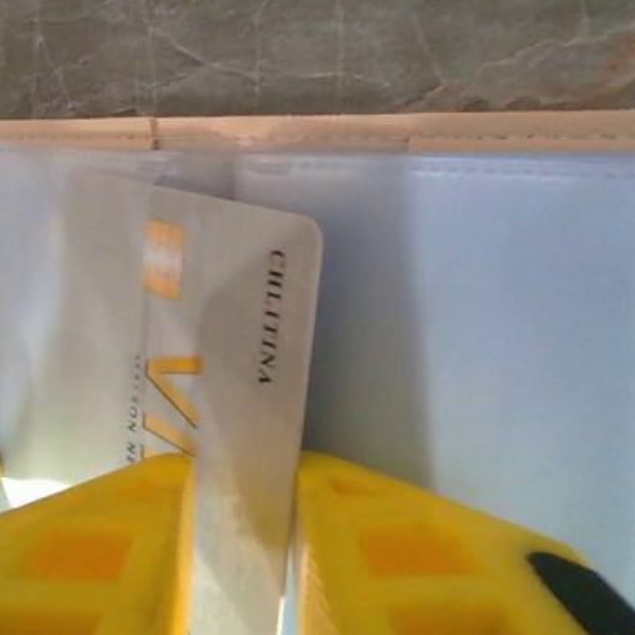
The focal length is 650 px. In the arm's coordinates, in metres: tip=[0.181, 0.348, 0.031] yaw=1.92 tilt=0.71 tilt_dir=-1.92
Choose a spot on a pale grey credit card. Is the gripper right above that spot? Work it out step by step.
Pale grey credit card: at (236, 329)
Spot straight below the gripper: (244, 483)
Gap right in the picture ≈ 0.000 m
Gap up in the picture ≈ 0.022 m
Picture right, in the arm's axes = (cos(yaw), sin(yaw)) = (cos(1.92), sin(1.92)) = (-0.342, 0.940)
Picture up, in the arm's axes = (-sin(yaw), cos(yaw)) = (-0.940, -0.342)
Move = gap right × picture right + gap up × picture up = 0.000 × (-0.342, 0.940) + 0.022 × (-0.940, -0.342) = (-0.021, -0.008) m
New position = tip + move = (0.181, 0.348) + (-0.021, -0.008) = (0.160, 0.340) m
Length of the move = √((-0.021)² + (-0.008)²) = 0.022 m
Lined up (within 0.02 m)? 0.022 ≥ 0.02, so no
